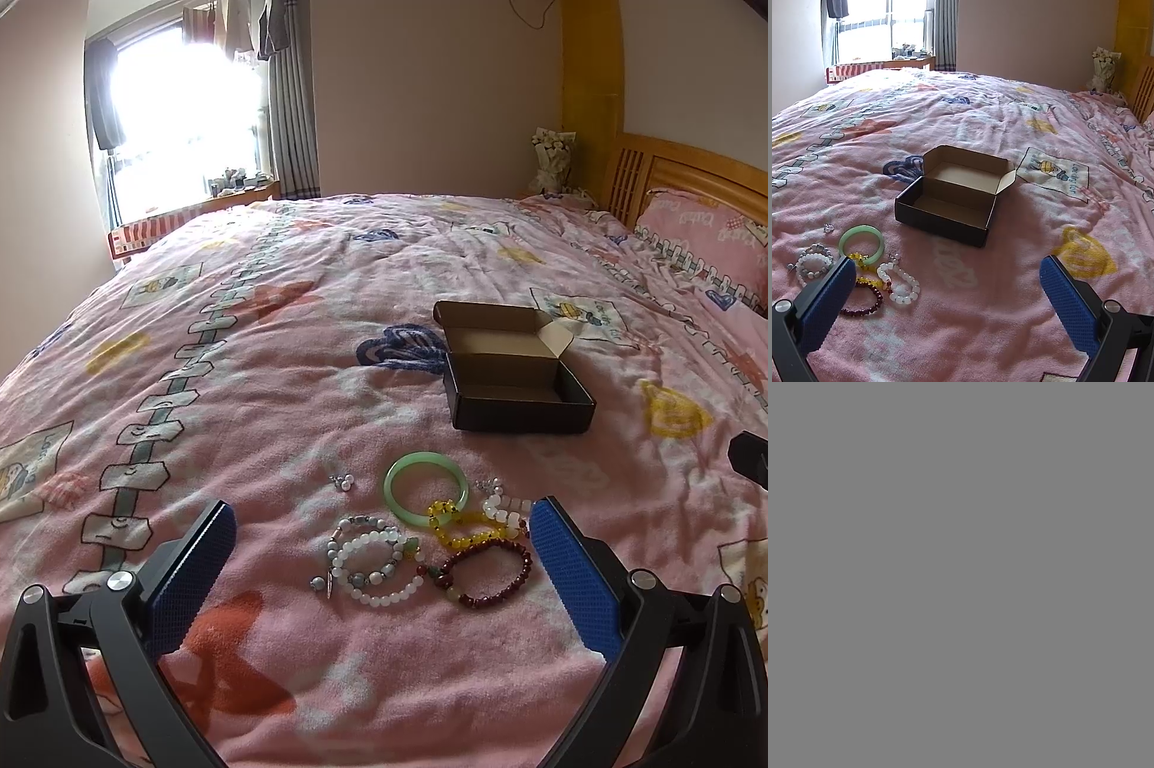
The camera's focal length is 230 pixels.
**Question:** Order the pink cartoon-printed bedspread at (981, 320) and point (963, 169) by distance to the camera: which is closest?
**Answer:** The pink cartoon-printed bedspread at (981, 320).

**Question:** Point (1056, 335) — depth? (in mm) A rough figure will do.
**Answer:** Around 231mm.

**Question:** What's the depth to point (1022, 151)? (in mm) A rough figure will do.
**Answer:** Around 609mm.

